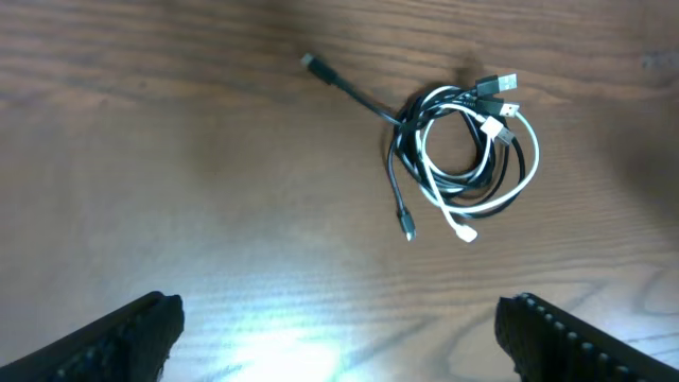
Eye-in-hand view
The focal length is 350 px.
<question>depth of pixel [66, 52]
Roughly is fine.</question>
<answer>Close to 22 cm.</answer>
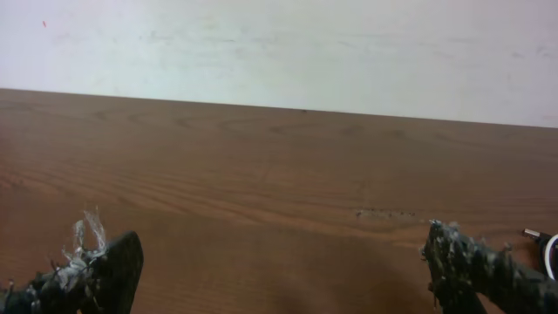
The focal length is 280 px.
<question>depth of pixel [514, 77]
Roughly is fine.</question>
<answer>Close to 51 cm.</answer>
